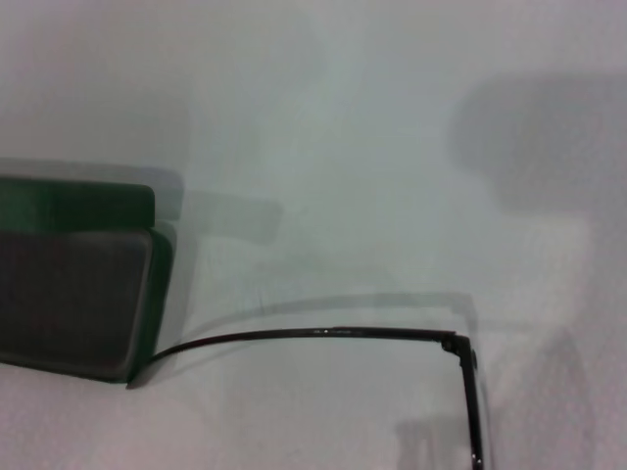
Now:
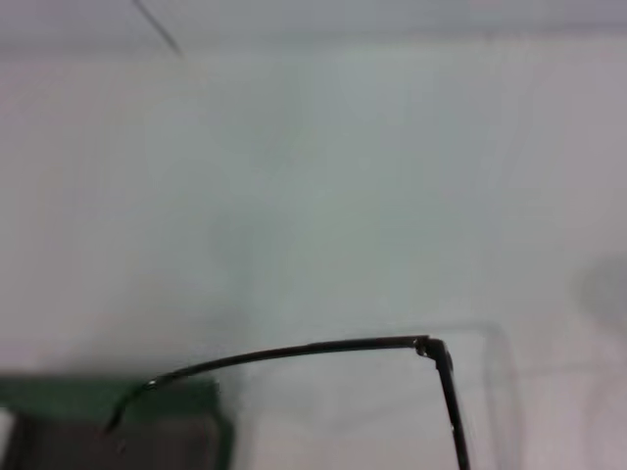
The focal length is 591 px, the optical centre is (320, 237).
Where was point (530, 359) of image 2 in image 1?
[538, 185]
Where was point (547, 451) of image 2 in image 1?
[549, 289]
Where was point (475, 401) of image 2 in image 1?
[468, 232]
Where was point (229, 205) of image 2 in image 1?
out of view
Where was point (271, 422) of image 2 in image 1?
[214, 249]
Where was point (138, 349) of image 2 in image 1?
[27, 151]
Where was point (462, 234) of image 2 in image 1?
[467, 25]
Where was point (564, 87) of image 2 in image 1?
out of view
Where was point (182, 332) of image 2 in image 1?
[88, 133]
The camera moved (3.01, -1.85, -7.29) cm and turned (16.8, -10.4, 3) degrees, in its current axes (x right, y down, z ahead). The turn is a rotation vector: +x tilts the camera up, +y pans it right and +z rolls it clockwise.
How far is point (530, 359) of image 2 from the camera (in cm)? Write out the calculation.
Match in image 1: (538, 185)
Lens distortion: small
Corrected for the turn = (538, 185) rotated by (-16.8, 10.4, -3) degrees = (677, 348)
Disparity in x = 677 - 530 = 147 px
Pixels from centre = 677 - 320 = 357 px
Depth = (focal length * move right - pixels from centre * move ahead) / disparity = (591 * 3.01 - 357 * (-7.29)) / 147 = (1778.91 - (-2602.53)) / 147 = 4381.44 / 147 = 29.8 cm
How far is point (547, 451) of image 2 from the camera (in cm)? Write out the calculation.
Match in image 1: (549, 289)
Lens distortion: small
Corrected for the turn = (549, 289) rotated by (-16.8, 10.4, -3) degrees = (715, 471)
Disparity in x = 715 - 547 = 168 px
Pixels from centre = 715 - 320 = 395 px
Depth = (focal length * move right - pixels from centre * move ahead) / disparity = (591 * 3.01 - 395 * (-7.29)) / 168 = (1778.91 - (-2879.55)) / 168 = 4658.46 / 168 = 27.7 cm
